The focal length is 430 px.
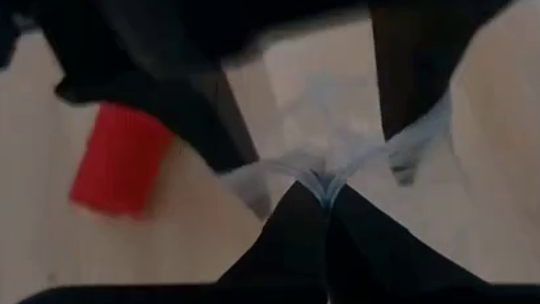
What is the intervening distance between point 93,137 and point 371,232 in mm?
193

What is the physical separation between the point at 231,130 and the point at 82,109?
187mm

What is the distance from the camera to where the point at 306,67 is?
0.945 feet

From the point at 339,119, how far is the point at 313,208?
19.4 cm

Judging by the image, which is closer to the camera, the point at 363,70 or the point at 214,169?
the point at 214,169

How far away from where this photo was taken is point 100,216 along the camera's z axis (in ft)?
0.825

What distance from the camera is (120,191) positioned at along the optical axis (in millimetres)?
225

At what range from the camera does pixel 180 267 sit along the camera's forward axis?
244 millimetres

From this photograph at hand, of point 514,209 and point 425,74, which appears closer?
point 425,74

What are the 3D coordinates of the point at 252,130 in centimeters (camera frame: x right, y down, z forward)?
(-1.1, -1.4, 27.2)

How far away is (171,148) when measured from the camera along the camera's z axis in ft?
0.875

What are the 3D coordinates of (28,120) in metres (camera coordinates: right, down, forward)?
(-0.151, -0.020, 0.270)

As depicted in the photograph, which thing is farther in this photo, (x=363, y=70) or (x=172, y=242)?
(x=363, y=70)

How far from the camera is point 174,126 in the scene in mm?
117

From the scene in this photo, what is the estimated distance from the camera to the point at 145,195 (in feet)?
0.789

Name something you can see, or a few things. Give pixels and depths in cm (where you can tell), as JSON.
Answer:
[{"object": "red bandage", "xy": [120, 161], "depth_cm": 22.5}, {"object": "film", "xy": [409, 150]}, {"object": "clear bag", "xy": [317, 174]}]

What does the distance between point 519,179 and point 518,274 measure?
2.31 inches

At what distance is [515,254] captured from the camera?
251 millimetres
